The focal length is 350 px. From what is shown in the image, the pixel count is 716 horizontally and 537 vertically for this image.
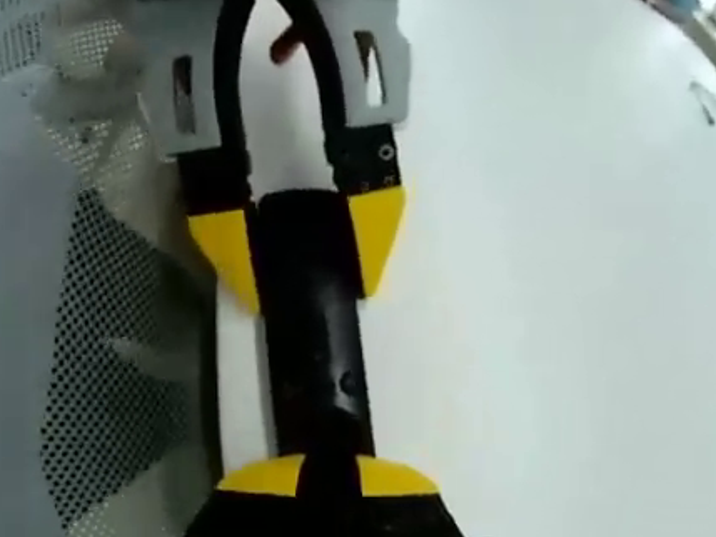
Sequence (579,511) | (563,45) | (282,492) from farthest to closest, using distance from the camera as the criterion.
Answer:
(563,45) → (579,511) → (282,492)

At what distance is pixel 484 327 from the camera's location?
0.512ft

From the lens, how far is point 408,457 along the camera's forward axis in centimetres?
13.5

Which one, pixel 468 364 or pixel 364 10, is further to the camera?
pixel 468 364

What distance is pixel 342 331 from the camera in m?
0.132

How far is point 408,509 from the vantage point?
0.068 metres

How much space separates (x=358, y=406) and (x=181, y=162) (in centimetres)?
10.6

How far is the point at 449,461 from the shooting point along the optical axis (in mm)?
136

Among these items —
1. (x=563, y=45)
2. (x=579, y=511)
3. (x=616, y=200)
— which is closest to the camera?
(x=579, y=511)

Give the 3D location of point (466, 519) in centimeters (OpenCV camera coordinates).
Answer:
(5.3, 11.4, 12.7)

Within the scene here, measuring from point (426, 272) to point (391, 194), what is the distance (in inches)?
2.18

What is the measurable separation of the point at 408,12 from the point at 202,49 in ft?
0.730

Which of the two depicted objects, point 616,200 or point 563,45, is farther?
point 563,45

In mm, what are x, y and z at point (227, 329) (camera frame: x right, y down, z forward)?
(-56, 26, 143)

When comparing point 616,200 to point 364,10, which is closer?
point 364,10

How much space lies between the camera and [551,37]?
0.829ft

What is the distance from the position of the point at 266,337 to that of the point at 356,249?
5.0 centimetres

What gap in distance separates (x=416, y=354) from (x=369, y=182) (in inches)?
3.04

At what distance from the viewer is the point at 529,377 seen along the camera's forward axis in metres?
0.151

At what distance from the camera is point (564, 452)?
140 millimetres

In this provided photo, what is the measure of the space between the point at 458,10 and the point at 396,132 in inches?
7.03

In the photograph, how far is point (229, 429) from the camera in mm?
130

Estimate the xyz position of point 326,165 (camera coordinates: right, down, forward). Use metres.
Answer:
(-0.015, -0.052, 0.173)
